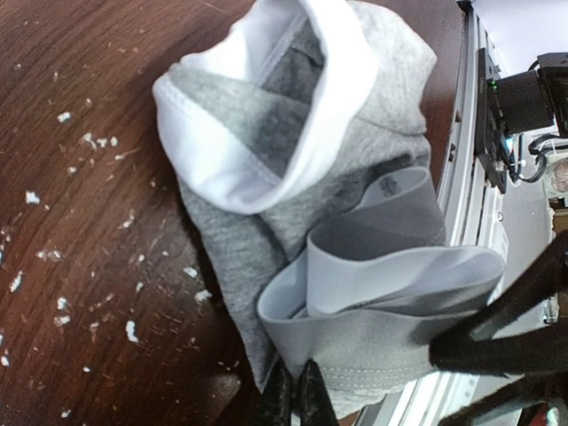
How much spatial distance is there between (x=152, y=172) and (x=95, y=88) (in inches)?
1.27

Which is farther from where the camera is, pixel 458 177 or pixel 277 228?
pixel 458 177

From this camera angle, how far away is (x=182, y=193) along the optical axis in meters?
0.08

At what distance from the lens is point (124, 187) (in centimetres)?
7.4

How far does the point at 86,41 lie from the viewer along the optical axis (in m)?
0.07

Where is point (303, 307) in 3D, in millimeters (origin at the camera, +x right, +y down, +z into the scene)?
(4, 26, 90)

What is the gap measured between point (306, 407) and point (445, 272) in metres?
0.06

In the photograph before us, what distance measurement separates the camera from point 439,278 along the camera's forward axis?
8.9 centimetres

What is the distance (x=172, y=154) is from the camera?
6.6 centimetres

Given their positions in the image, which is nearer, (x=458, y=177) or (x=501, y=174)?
(x=458, y=177)

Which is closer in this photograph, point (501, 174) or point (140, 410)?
point (140, 410)

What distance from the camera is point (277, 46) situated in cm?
6.2

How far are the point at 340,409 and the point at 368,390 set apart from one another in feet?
0.04

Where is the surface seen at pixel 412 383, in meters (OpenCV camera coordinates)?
(0.070, 0.095, 0.147)

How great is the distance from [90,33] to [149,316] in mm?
90

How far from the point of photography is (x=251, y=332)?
87 millimetres

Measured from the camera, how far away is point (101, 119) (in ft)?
0.23
